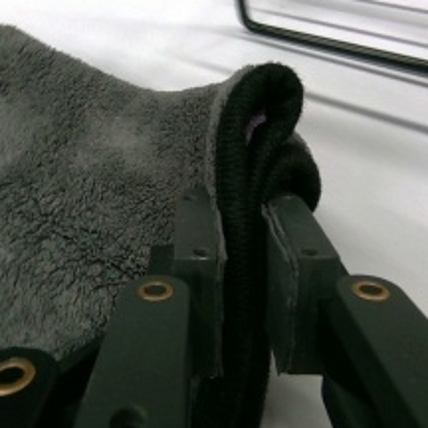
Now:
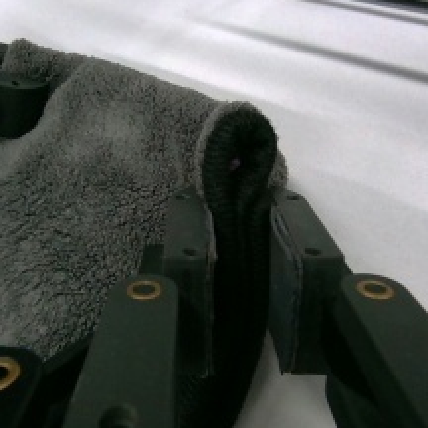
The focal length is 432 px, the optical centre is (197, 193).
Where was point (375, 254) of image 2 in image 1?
[369, 263]
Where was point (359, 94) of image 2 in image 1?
[339, 129]
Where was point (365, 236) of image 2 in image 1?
[359, 248]
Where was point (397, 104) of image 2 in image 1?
[372, 139]
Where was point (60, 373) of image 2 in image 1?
on the gripper
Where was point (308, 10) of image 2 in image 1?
[285, 58]
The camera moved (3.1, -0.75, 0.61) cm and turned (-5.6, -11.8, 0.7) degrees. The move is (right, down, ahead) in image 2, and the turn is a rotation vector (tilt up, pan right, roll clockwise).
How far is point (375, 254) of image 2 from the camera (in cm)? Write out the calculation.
In image 1: (369, 263)
Lens distortion: small
With the camera's turn undone = (369, 263) rotated by (5.6, 11.8, -0.7) degrees = (481, 223)
Disparity in x = 481 - 375 = 106 px
Pixels from centre = 481 - 197 = 284 px
Depth = (focal length × move right - pixels from centre × move ahead) / disparity = (432 × 3.1 - 284 × 0.61) / 106 = (1339.2 - 173.24) / 106 = 1165.96 / 106 = 11.0 cm
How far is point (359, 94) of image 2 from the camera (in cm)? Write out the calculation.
In image 1: (339, 129)
Lens distortion: small
With the camera's turn undone = (339, 129) rotated by (5.6, 11.8, -0.7) degrees = (450, 74)
Disparity in x = 450 - 359 = 91 px
Pixels from centre = 450 - 197 = 253 px
Depth = (focal length × move right - pixels from centre × move ahead) / disparity = (432 × 3.1 - 253 × 0.61) / 91 = (1339.2 - 154.33) / 91 = 1184.87 / 91 = 13.0 cm
